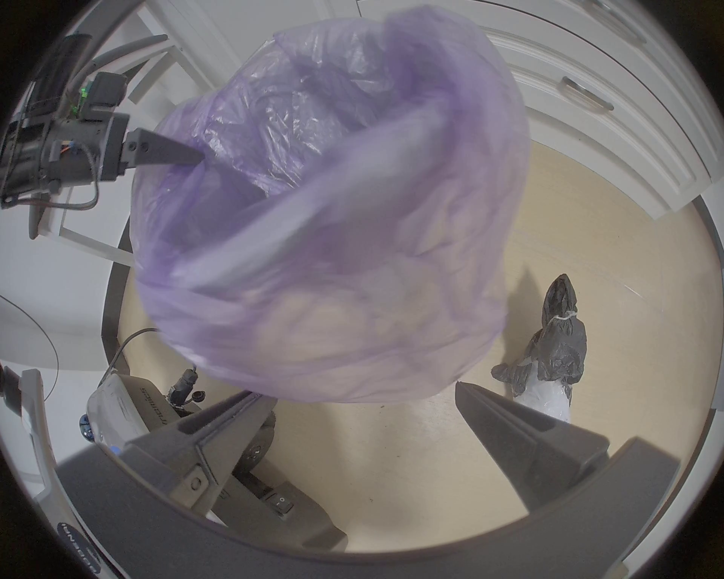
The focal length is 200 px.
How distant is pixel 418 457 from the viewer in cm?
23.1

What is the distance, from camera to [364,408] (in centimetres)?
26.3

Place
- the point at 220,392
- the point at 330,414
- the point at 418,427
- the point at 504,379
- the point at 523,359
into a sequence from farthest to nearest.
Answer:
the point at 220,392
the point at 330,414
the point at 418,427
the point at 504,379
the point at 523,359

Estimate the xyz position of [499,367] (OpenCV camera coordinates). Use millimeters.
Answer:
(193, 108, 229)

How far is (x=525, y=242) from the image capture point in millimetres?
252

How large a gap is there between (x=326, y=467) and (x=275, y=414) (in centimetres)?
12.6

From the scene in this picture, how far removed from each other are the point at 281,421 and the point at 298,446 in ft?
0.173

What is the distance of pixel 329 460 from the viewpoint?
256 mm

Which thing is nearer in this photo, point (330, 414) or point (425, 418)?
point (425, 418)

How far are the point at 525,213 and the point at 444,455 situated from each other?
0.405 m

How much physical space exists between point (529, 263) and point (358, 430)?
1.205ft

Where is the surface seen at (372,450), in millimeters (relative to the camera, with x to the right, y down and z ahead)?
(17, 244, 247)

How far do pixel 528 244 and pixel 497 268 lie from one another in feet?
0.248

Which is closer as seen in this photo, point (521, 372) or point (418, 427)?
point (521, 372)

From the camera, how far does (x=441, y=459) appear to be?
0.223 metres

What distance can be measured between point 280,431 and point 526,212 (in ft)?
1.862

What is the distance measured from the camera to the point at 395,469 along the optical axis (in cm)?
23.4

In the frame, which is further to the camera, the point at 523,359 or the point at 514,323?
the point at 514,323

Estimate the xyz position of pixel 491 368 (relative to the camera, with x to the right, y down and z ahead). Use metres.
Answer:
(0.184, 0.110, 0.235)

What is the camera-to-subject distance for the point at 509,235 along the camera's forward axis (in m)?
0.260

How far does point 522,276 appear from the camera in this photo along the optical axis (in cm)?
24.5

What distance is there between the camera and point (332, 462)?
25.5 cm

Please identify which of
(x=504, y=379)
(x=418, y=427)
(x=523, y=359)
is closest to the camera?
(x=523, y=359)
